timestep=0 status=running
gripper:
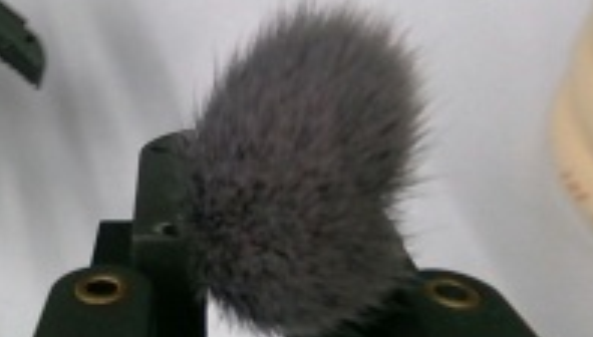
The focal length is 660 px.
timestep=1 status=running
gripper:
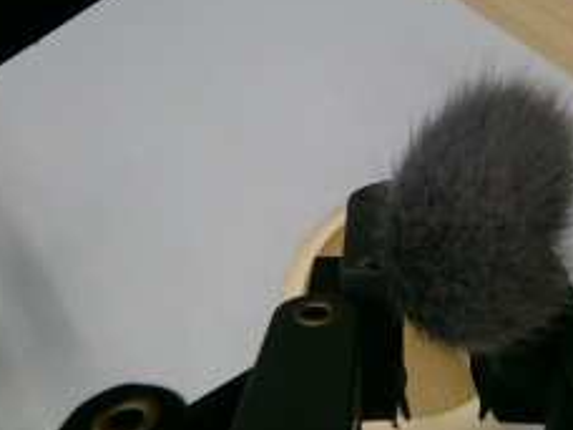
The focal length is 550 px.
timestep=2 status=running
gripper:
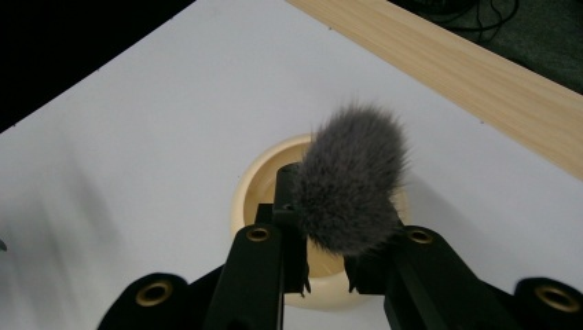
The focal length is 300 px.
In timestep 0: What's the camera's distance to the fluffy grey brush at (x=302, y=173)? 0.071 m
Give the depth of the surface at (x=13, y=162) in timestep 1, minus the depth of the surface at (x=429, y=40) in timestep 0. 0.118 m
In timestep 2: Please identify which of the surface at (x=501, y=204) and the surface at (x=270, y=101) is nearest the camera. The surface at (x=501, y=204)
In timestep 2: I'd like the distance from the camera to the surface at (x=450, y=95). 0.316 m
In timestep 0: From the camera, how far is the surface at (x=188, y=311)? 0.079 m
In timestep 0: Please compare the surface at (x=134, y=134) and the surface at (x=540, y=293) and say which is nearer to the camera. The surface at (x=540, y=293)
